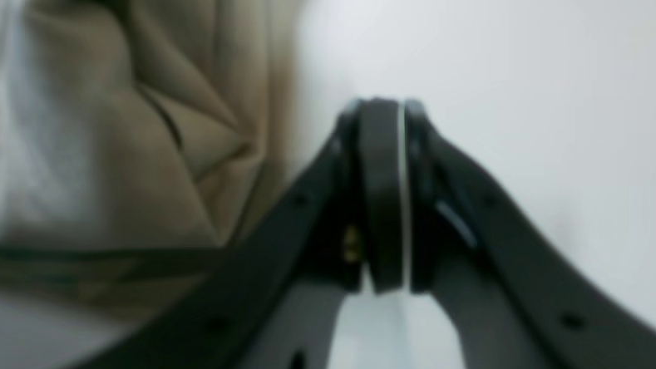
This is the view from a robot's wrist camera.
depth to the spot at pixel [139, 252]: 181 millimetres.
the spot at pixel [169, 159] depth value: 158 millimetres.
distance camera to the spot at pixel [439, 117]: 141 millimetres.
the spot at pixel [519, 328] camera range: 58 millimetres.
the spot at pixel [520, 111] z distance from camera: 132 millimetres.
